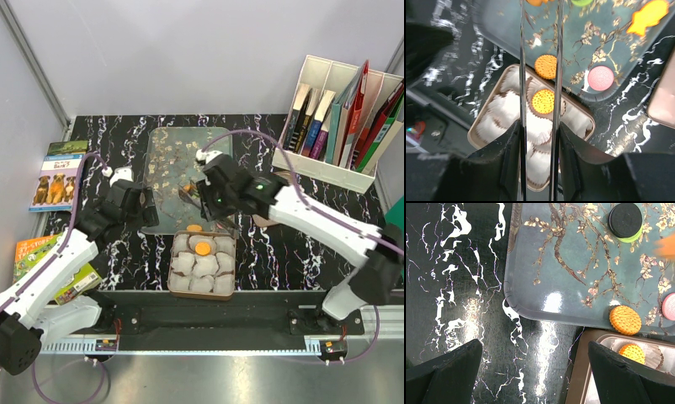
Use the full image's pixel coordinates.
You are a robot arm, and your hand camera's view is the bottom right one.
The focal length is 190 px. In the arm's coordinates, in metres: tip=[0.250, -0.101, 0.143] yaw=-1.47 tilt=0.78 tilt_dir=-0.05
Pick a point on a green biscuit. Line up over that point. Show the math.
Green biscuit: pixel (634, 236)
Where the gripper would land: (524, 324)
Offset right in the image ≈ 0.159 m
Offset up in the image ≈ 0.130 m
Image right, in the arm's axes = (cos(yaw), sin(yaw)) = (cos(-1.47), sin(-1.47)) = (0.101, -0.995)
Image up, in the arm's axes = (-sin(yaw), cos(yaw)) = (0.995, 0.101)
Move = offset right × image right + offset up × image up = 0.159 × (0.101, -0.995) + 0.130 × (0.995, 0.101) = (0.145, -0.145) m
New position = tip + move = (0.250, -0.101) + (0.145, -0.145) = (0.395, -0.246) m
Length of the move = √(0.145² + (-0.145)²) = 0.205 m
Already lined up (within 0.02 m)? 0.205 ≥ 0.02, so no
